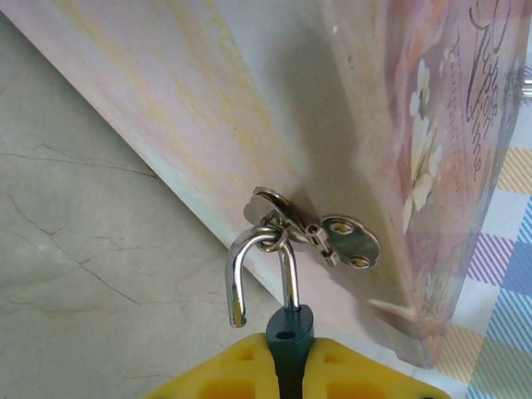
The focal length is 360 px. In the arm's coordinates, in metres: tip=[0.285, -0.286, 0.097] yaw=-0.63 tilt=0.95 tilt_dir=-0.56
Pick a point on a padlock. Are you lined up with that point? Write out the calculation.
Padlock: at (290, 332)
Where the gripper would land if lowered straight down: (123, 272)
Gap right in the image ≈ -0.004 m
Gap up in the image ≈ 0.012 m, after correcting for the viewing angle (in raw pixels, the point is below the landing spot)
Image right, in the arm's axes = (cos(yaw), sin(yaw)) = (cos(-0.63), sin(-0.63)) = (0.808, -0.589)
Image up, in the arm's axes = (-sin(yaw), cos(yaw)) = (0.589, 0.808)
Move = gap right × image right + gap up × image up = -0.004 × (0.808, -0.589) + 0.012 × (0.589, 0.808) = (0.004, 0.012) m
Target = tip + move = (0.285, -0.286) + (0.004, 0.012) = (0.289, -0.274) m
Distance to move = √(0.004² + 0.012²) = 0.013 m
Lined up (within 0.02 m)? 0.013 < 0.02, so yes
